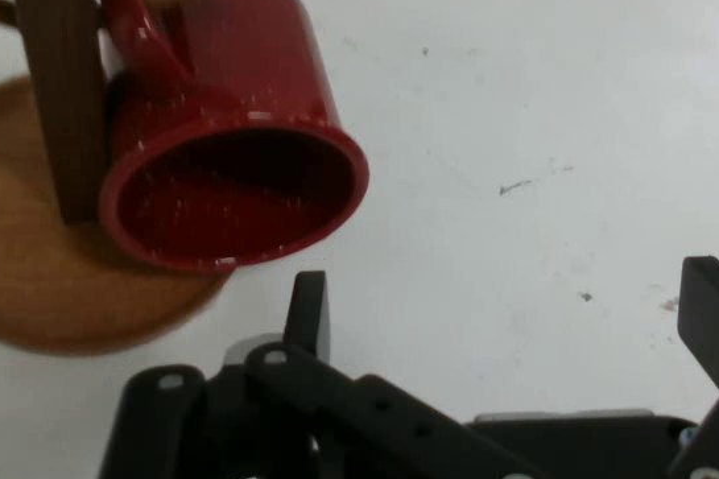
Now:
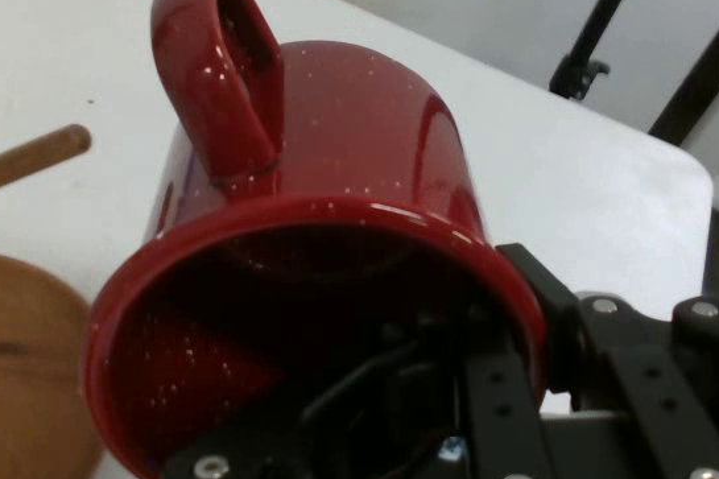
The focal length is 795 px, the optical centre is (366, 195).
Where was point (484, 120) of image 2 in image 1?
out of view
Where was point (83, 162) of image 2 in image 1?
out of view
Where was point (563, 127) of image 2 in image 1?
out of view
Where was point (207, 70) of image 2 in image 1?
moved
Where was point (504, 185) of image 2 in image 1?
[594, 25]
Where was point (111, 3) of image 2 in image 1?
out of view
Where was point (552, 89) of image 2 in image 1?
out of view
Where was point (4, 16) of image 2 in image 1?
out of view
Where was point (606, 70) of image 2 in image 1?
out of view
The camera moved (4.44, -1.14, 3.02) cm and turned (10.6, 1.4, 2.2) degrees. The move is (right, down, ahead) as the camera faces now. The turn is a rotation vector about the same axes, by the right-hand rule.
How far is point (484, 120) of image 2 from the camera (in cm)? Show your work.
Match in image 1: out of view, so can't triangulate
Depth by eye ≈ 54.0 cm
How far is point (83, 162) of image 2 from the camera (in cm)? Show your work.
Match in image 1: out of view, so can't triangulate
Depth by eye ≈ 43.9 cm
